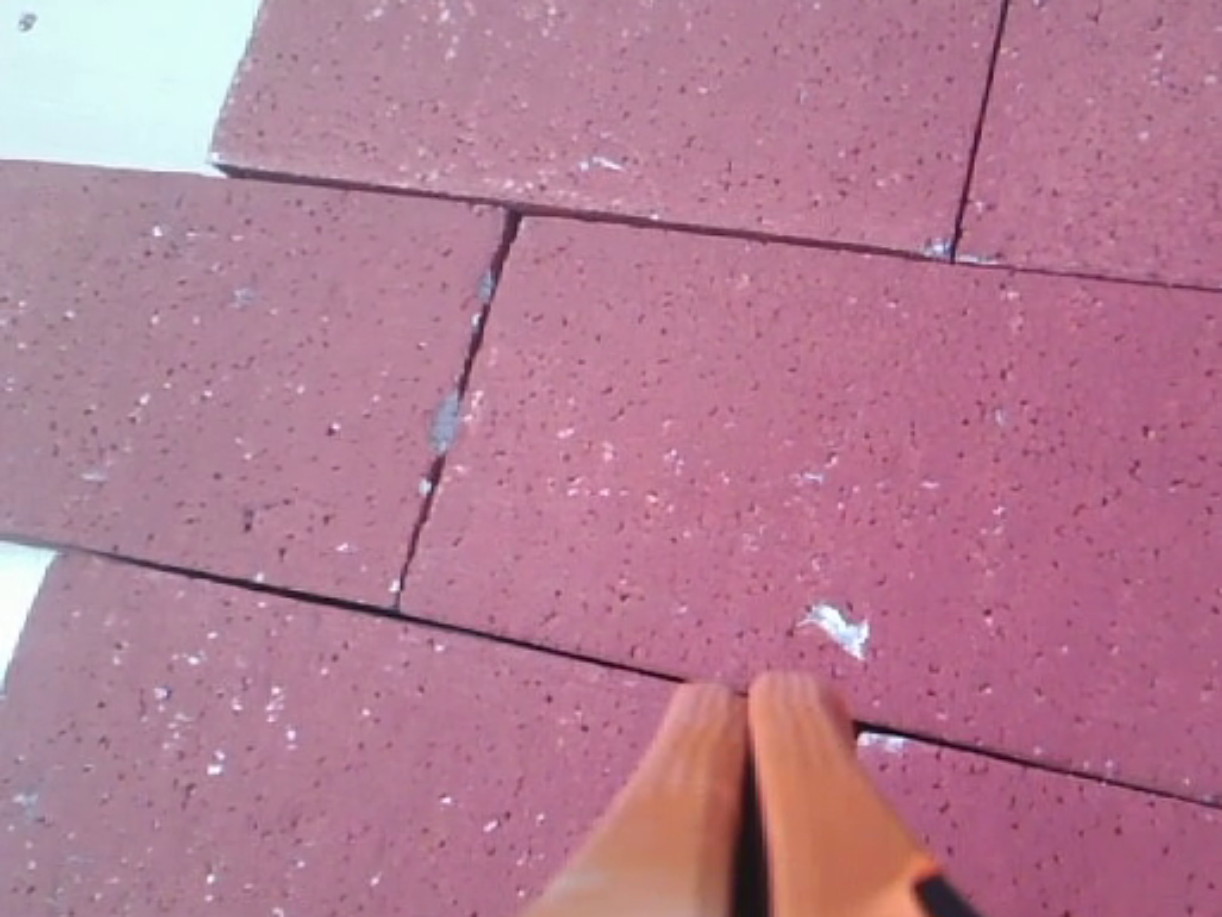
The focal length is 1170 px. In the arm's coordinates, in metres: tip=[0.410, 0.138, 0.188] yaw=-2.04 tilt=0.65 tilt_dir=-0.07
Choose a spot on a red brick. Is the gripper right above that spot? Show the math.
Red brick: at (1104, 510)
Where the gripper would land: (936, 751)
Offset right in the image ≈ 0.040 m
Offset up in the image ≈ 0.055 m
Image right, in the arm's axes = (cos(yaw), sin(yaw)) = (cos(-2.04), sin(-2.04)) = (-0.452, -0.892)
Image up, in the arm's axes = (-sin(yaw), cos(yaw)) = (0.892, -0.452)
Move = offset right * image right + offset up * image up = 0.040 * (-0.452, -0.892) + 0.055 * (0.892, -0.452) = (0.031, -0.061) m
Goal = tip + move = (0.410, 0.138) + (0.031, -0.061) = (0.441, 0.077) m
Distance to move = sqrt(0.031^2 + (-0.061)^2) = 0.068 m
Lined up (within 0.02 m)? 0.068 >= 0.02, so no
